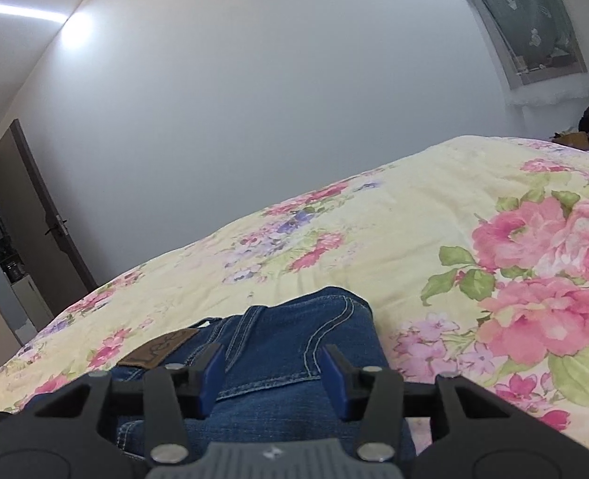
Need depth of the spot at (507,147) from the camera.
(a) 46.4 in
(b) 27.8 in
(b) 27.8 in
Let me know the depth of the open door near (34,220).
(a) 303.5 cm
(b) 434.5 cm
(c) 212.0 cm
(c) 212.0 cm
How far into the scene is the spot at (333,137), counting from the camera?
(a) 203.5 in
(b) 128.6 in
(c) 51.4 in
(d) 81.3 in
(d) 81.3 in
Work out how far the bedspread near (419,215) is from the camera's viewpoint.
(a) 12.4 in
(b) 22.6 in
(b) 22.6 in
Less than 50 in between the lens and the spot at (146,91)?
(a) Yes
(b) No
(b) No
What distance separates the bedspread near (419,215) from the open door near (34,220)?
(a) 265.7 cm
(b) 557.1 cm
(a) 265.7 cm
